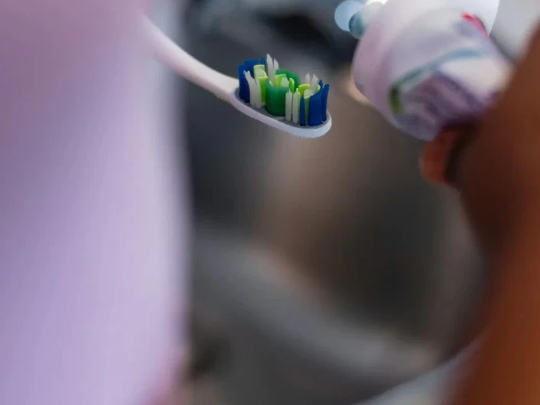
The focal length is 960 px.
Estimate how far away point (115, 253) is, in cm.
23.9
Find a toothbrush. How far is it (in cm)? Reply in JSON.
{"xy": [254, 88], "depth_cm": 28.2}
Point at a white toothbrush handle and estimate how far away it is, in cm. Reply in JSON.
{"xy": [187, 63], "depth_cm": 29.6}
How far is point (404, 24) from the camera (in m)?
0.240
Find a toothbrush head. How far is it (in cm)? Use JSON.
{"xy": [284, 98], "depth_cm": 28.1}
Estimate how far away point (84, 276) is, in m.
0.234
